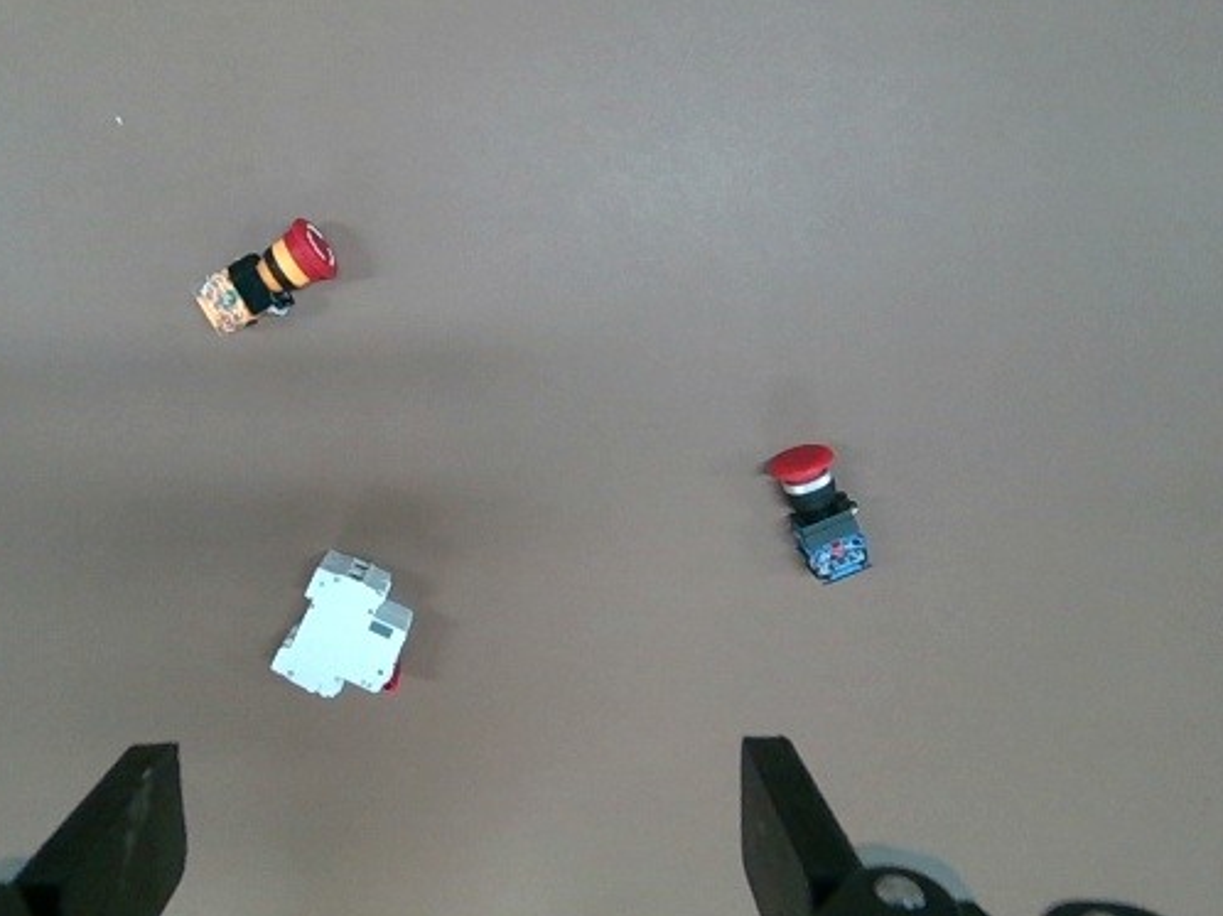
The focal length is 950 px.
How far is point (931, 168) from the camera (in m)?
0.547
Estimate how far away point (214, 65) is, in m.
0.546
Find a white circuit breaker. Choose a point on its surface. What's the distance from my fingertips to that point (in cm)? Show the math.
Where the fingertips would meet: pixel (461, 757), depth ≈ 16.4 cm
White circuit breaker: pixel (352, 634), depth ≈ 56.6 cm
Ahead = object depth - fingertip depth = 56.6 - 16.4 = 40.2 cm
Right of the fingertips ≈ -9.1 cm
Down from the fingertips ≈ 7.3 cm
Total distance = √(ahead² + right² + down²) = √(40.2² + (-9.1)² + 7.3²) = 41.9 cm
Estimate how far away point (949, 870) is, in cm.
62.2
